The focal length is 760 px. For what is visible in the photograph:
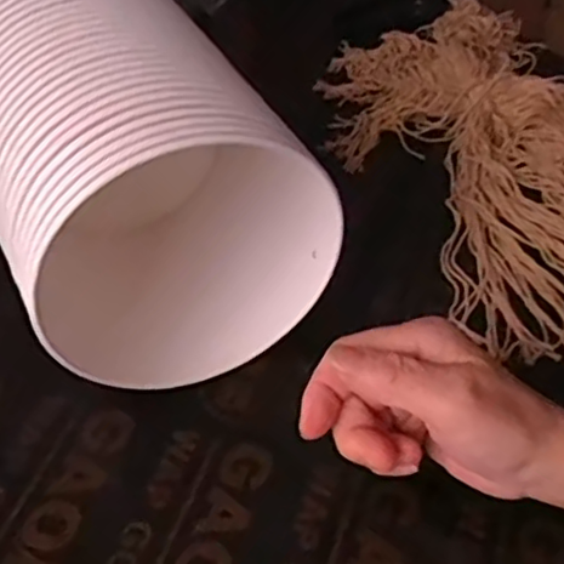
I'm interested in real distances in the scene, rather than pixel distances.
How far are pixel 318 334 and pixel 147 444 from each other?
11.8 cm

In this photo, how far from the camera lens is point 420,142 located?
0.606 meters

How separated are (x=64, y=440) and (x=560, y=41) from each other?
1339mm

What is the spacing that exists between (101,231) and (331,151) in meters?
0.192

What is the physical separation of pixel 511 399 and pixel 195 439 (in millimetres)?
188

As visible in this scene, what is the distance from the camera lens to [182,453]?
0.428m

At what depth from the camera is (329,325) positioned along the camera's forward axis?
18.69 inches

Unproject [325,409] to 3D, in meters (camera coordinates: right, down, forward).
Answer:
(0.020, 0.058, 0.345)

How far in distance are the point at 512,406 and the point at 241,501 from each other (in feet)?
0.528

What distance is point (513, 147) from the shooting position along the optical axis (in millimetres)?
583

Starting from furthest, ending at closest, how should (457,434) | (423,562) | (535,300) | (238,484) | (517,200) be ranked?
(517,200) → (535,300) → (238,484) → (423,562) → (457,434)

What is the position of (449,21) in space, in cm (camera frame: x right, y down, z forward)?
(15.5, -24.1, 69.4)

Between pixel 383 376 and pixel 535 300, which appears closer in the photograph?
pixel 383 376

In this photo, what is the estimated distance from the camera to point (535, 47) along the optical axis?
689 mm

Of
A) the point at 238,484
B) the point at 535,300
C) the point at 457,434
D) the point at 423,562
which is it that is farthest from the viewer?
the point at 535,300

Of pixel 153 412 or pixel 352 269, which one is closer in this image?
pixel 153 412

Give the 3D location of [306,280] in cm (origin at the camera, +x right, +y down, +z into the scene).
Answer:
(1.5, -0.1, 45.8)

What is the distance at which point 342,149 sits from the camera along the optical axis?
0.598 meters

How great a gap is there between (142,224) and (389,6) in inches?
15.48

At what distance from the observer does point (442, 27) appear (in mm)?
686

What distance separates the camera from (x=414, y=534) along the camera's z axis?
1.270 feet

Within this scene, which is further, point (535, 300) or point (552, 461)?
point (535, 300)

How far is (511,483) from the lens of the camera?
0.338 meters
